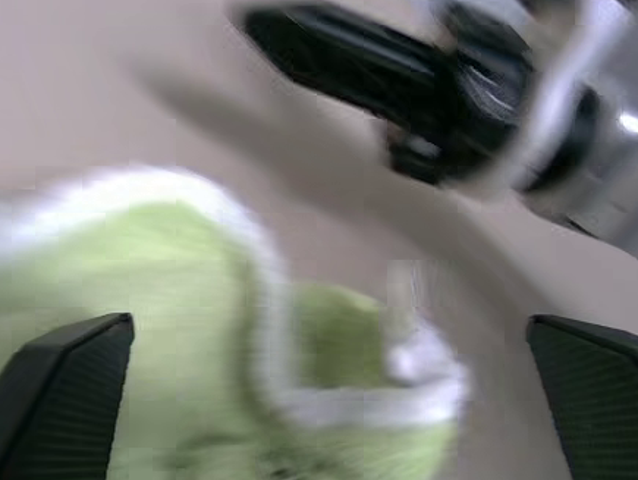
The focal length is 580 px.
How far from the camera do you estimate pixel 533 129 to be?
224 millimetres

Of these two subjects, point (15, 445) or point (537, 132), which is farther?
point (537, 132)

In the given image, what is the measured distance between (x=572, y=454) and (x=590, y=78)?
19.5 cm

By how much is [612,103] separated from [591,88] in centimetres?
1.0

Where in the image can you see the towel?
[226, 416]

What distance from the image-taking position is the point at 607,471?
0.081 meters

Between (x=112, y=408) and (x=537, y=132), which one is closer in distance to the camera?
(x=112, y=408)

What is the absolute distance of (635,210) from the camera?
266 millimetres

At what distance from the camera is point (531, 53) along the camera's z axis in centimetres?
21.8

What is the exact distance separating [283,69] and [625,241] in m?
0.175

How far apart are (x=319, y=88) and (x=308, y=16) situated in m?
0.028

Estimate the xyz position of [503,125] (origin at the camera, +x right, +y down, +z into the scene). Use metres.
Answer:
(0.068, -0.042, 0.224)

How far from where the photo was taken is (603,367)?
0.084 meters

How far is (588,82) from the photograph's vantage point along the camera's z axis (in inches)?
9.65

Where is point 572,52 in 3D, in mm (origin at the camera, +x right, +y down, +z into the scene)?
(85, -63, 206)

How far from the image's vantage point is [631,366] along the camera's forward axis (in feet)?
0.255

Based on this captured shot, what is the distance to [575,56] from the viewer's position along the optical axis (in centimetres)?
20.7

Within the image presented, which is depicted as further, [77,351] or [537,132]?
[537,132]
